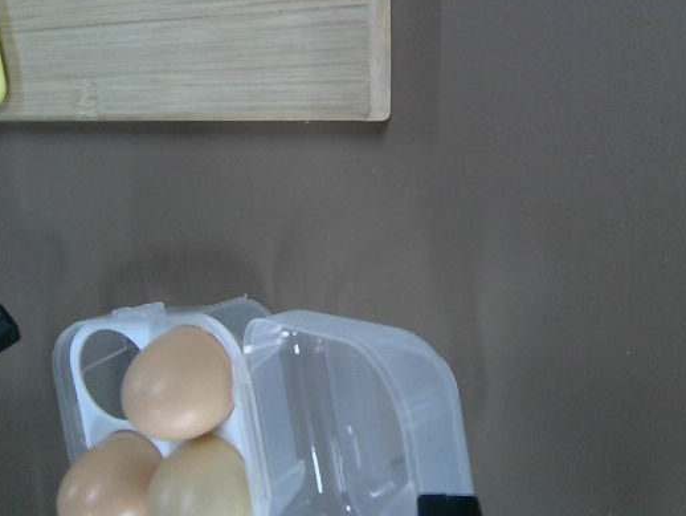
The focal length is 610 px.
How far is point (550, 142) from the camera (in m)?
0.220
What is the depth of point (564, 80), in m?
0.216
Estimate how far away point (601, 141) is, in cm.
21.4
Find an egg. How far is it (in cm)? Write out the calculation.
Position in the image: (176, 384)
Opposite edges: (122, 387), (231, 379)
Apparent size = sqrt((231 - 122)^2 + (387 - 379)^2) = 109 px
Real size ≈ 4.4 cm
Depth = focal length * real size / apparent size = 610 * 4.4 / 109 = 24.6 cm
